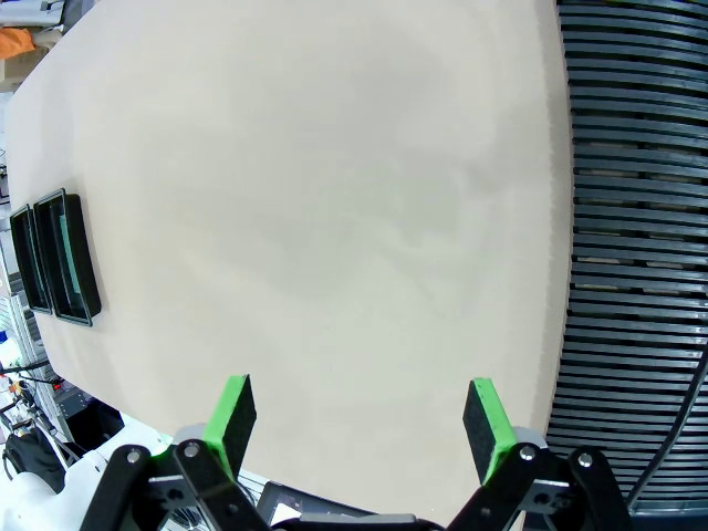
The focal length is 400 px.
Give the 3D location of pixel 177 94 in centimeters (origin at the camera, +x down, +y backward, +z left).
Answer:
(-16.6, -31.1, 16.1)

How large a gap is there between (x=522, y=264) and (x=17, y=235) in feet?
2.629

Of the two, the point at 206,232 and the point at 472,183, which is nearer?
the point at 472,183

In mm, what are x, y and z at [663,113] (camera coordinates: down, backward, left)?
(-85, -148, -161)

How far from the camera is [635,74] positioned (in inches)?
5.86

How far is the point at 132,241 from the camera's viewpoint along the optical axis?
39.7 cm

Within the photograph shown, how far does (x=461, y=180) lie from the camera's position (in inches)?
9.13

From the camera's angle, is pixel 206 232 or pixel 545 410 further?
pixel 206 232

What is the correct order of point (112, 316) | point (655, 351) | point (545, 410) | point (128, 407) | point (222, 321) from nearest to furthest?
point (655, 351)
point (545, 410)
point (222, 321)
point (112, 316)
point (128, 407)

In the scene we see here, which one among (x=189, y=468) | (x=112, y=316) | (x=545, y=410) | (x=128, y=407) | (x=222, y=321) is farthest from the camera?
(x=128, y=407)

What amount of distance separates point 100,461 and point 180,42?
80.3 cm

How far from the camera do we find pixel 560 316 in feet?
0.744

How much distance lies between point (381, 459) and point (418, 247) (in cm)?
19.5

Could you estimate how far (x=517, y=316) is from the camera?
0.787 feet

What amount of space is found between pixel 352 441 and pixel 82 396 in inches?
74.37

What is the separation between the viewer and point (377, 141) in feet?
0.814

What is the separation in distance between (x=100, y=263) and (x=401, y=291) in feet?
1.330

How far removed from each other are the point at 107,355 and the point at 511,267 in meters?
0.558

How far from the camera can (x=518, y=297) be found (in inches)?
9.31

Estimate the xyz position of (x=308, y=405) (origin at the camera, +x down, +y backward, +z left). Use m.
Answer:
(0.117, -0.344, 0.041)

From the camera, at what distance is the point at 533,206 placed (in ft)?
0.711

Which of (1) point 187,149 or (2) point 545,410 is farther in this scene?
(1) point 187,149

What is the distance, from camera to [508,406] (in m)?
0.259
